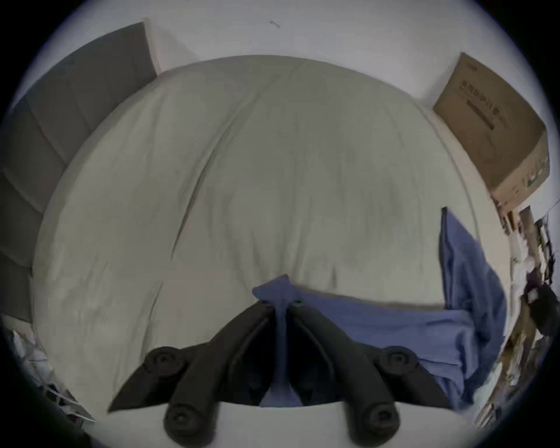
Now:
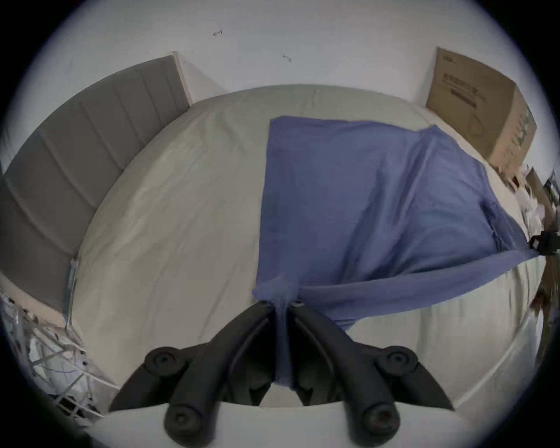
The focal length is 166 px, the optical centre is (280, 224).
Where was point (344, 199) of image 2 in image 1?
hidden
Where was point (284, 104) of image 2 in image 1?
[246, 81]
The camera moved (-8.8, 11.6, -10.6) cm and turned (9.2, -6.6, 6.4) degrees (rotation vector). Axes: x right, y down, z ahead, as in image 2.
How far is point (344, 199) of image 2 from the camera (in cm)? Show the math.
Same point in image 1: hidden, so can't triangulate
Depth ≈ 20.1 cm
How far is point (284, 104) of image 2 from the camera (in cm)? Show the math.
Same point in image 1: (246, 81)
Lens distortion: too large to triangulate
Depth ≈ 44.3 cm
